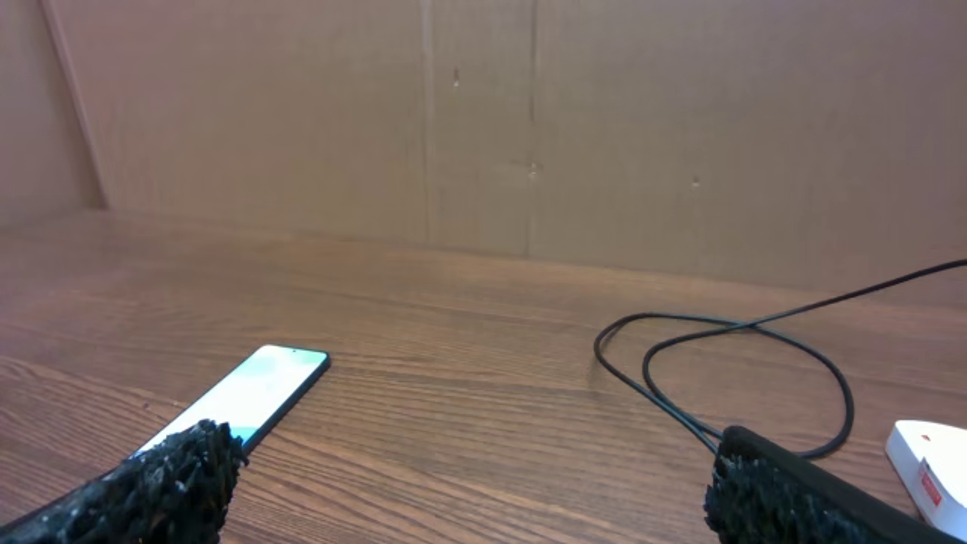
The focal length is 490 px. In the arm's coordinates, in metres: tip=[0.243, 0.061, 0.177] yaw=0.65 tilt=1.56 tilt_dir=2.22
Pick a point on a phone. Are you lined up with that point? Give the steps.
Phone: pixel (257, 393)
Spot straight below the gripper: below the picture
Gap right in the picture ≈ -0.186 m
Gap up in the picture ≈ 0.246 m
Picture right, in the arm's axes = (cos(yaw), sin(yaw)) = (cos(0.65), sin(0.65)) = (0.796, 0.605)
Picture up, in the arm's axes = (-sin(yaw), cos(yaw)) = (-0.605, 0.796)
Move = gap right * picture right + gap up * picture up = -0.186 * (0.796, 0.605) + 0.246 * (-0.605, 0.796) = (-0.297, 0.083) m
New position = tip + move = (0.243, 0.061) + (-0.297, 0.083) = (-0.054, 0.144) m
Length of the move = sqrt((-0.297)^2 + 0.083^2) = 0.308 m
Lined up (within 0.02 m)? 0.308 >= 0.02, so no
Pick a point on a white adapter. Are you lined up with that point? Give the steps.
White adapter: pixel (925, 445)
Spot straight below the gripper: below the picture
Gap right in the picture ≈ 0.273 m
Gap up in the picture ≈ 0.159 m
Picture right, in the arm's axes = (cos(yaw), sin(yaw)) = (cos(0.65), sin(0.65)) = (0.796, 0.605)
Picture up, in the arm's axes = (-sin(yaw), cos(yaw)) = (-0.605, 0.796)
Move = gap right * picture right + gap up * picture up = 0.273 * (0.796, 0.605) + 0.159 * (-0.605, 0.796) = (0.121, 0.292) m
New position = tip + move = (0.243, 0.061) + (0.121, 0.292) = (0.364, 0.353) m
Length of the move = sqrt(0.121^2 + 0.292^2) = 0.316 m
Lined up (within 0.02 m)? 0.316 >= 0.02, so no
